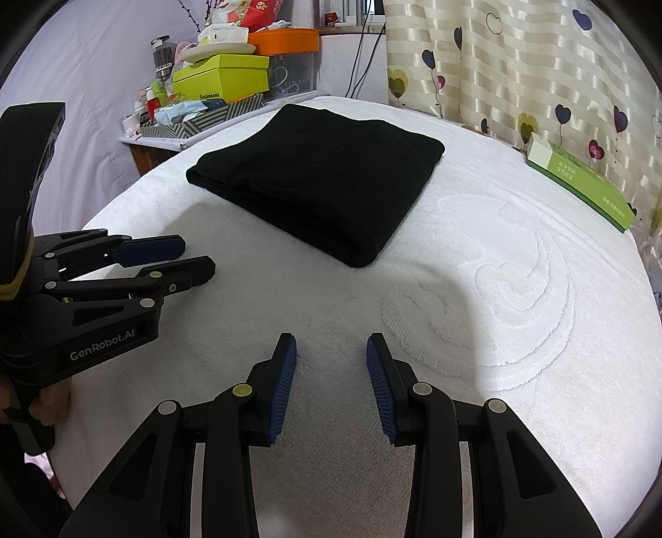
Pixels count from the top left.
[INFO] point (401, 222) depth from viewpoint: 7.2 inches.
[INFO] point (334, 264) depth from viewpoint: 6.2 inches.
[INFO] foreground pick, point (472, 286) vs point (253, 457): Point (253, 457).
